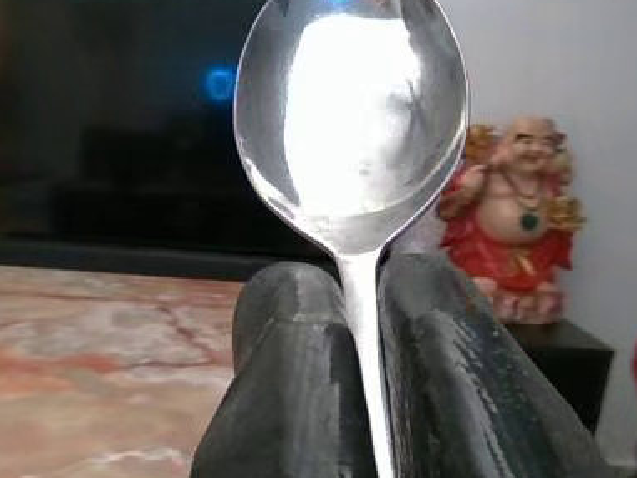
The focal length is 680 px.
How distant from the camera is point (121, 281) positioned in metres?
0.94

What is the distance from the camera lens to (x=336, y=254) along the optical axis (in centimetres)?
11.5

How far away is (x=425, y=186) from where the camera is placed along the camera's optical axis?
0.393 ft

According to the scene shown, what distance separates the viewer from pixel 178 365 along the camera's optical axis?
0.64 meters

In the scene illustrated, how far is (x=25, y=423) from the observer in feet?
1.60

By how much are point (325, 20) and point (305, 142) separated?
2.3 cm

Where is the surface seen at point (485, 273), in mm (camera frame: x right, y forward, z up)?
(379, 1586, -82)

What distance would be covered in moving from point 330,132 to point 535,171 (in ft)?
5.11

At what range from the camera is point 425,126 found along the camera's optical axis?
0.12 m

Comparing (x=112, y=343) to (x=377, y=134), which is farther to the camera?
(x=112, y=343)

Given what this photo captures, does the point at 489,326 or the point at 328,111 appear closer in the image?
the point at 489,326

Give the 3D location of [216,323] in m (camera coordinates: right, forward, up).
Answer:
(-0.122, 0.790, -0.101)

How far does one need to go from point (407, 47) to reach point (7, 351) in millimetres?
617

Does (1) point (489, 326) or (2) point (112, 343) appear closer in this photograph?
(1) point (489, 326)

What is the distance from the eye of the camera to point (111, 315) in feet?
2.57

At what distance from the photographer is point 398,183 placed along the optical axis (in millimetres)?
120
